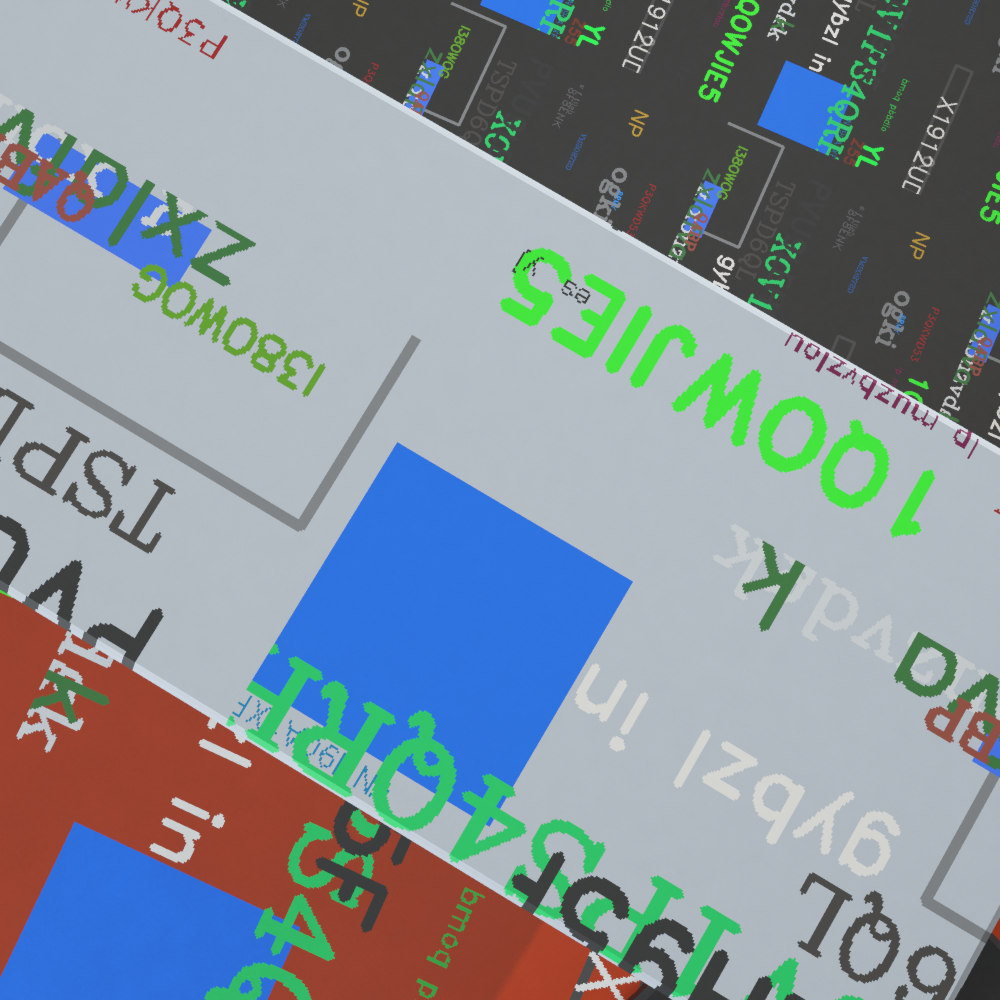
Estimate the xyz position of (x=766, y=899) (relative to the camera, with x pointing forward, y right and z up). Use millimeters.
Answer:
(127, 23, -34)

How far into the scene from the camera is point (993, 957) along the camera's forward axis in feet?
1.357

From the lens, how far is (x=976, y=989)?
0.413 m

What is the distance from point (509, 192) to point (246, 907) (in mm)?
333

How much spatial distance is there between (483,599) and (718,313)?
3.3 cm

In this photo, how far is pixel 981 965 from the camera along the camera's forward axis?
41.3cm

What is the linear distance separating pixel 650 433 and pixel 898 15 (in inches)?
45.53

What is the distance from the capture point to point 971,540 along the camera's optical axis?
130 mm

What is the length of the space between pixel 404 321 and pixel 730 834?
53 mm

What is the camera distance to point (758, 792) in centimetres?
12.8

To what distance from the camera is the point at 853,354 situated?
1.149m

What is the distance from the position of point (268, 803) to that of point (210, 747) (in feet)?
0.077

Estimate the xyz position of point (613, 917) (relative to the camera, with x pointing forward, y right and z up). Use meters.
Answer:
(0.126, 0.010, -0.035)

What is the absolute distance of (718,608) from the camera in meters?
0.130

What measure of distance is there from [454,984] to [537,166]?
0.846 meters

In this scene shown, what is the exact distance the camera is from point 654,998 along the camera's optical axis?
41.2cm

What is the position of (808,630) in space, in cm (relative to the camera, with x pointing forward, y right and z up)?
(12.9, 2.7, -1.1)

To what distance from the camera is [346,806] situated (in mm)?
428
